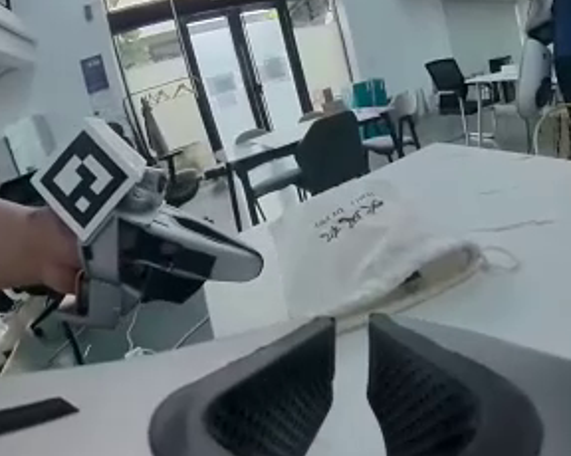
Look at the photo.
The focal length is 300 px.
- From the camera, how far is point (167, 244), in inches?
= 9.6
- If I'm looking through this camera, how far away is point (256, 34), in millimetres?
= 4132
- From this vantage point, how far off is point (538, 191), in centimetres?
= 40.4
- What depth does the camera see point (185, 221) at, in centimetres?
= 29.7
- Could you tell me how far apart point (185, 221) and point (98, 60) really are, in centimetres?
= 446.6
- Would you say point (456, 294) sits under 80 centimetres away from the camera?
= Yep
